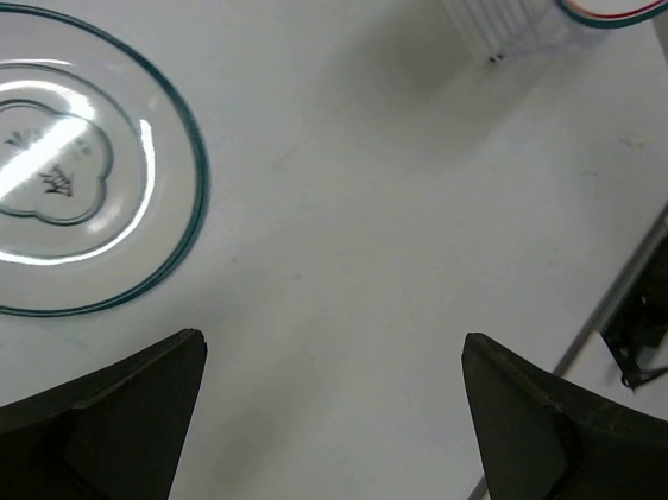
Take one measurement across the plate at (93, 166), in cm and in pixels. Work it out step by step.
True size ~ 18.5 cm
Opposite edges: (92, 26), (92, 310)
Size in pixels = 310 - 26 = 284 px
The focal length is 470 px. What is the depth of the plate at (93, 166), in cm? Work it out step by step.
Distance = focal length * true size / size in pixels = 470 * 18.5 / 284 = 30.6 cm
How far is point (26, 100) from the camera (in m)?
0.286
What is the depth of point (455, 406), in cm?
47.8
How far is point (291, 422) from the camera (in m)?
0.390
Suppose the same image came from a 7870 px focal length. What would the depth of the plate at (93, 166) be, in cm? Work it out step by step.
Distance = focal length * true size / size in pixels = 7870 * 18.5 / 284 = 512.7 cm
